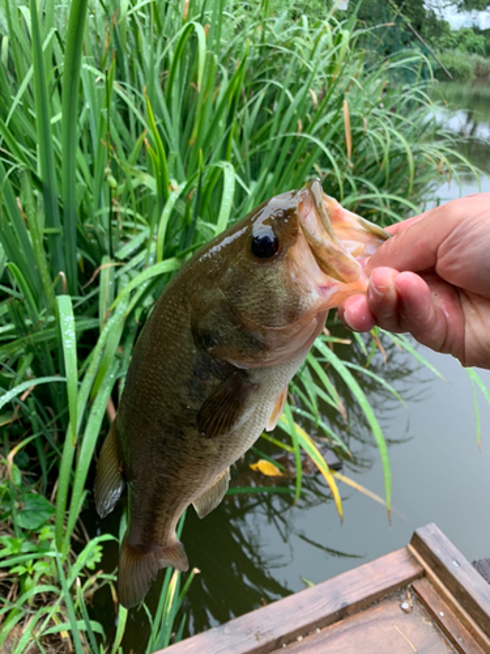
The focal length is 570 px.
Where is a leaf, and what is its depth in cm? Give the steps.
Location: (316, 461)
Edges: (284, 415), (343, 518)
Apparent size = sqrt((343 - 284)^2 + (518 - 415)^2) = 119 px
Real size: about 10.0 cm
Depth = focal length * real size / apparent size = 570 * 10.0 / 119 = 47.9 cm
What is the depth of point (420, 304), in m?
0.263
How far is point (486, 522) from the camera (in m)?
0.604
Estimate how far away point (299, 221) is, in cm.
24.7
